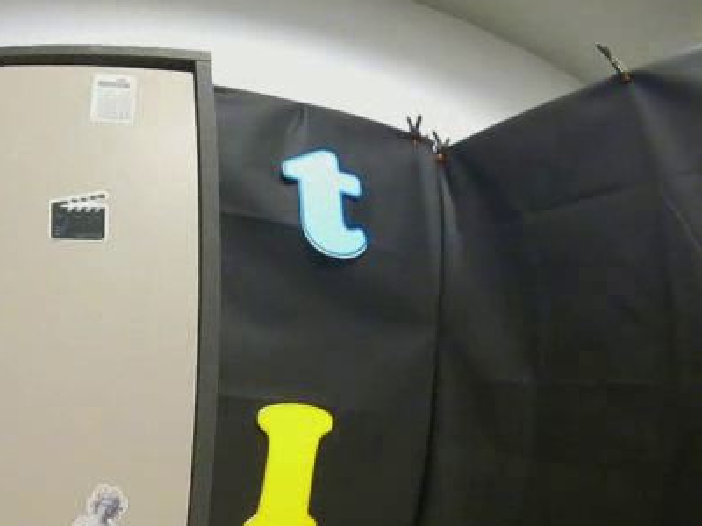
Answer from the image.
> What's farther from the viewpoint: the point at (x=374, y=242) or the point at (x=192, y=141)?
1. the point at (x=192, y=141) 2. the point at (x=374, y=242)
2
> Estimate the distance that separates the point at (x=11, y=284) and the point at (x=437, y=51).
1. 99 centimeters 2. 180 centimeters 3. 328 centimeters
2
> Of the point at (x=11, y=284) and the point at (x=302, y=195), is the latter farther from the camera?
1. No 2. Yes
2
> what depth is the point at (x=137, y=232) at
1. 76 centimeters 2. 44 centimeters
2
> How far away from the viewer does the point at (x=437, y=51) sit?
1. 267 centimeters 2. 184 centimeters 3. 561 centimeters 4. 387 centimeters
2
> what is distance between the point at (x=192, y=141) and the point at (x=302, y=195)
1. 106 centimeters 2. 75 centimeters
2
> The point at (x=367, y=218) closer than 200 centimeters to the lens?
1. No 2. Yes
2
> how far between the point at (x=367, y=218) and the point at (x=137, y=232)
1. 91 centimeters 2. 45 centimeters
1
